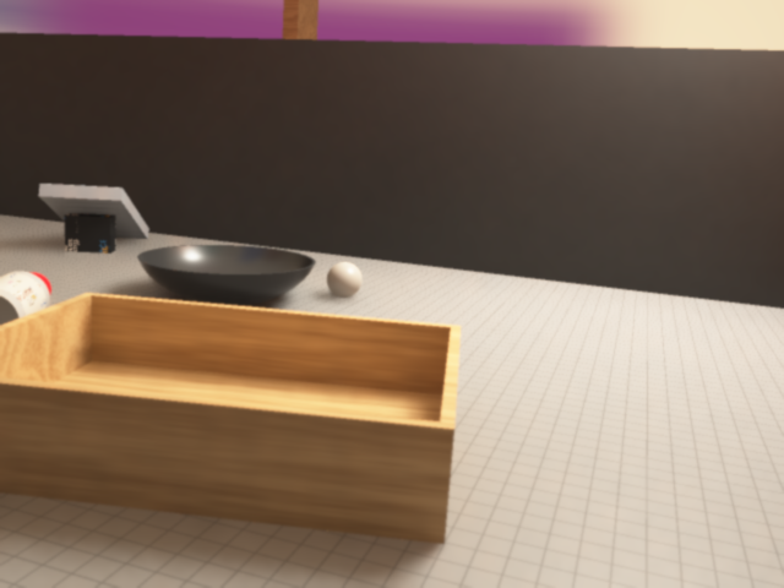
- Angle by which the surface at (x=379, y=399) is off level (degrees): 0
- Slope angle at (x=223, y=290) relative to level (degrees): 46
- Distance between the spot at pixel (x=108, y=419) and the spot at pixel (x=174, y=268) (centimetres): 50.1
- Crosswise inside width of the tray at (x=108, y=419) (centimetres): 17.5
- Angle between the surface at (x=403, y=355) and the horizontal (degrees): 90
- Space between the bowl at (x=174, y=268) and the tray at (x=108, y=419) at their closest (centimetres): 16.8
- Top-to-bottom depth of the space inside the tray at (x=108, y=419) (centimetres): 4.9
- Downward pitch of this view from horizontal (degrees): 12
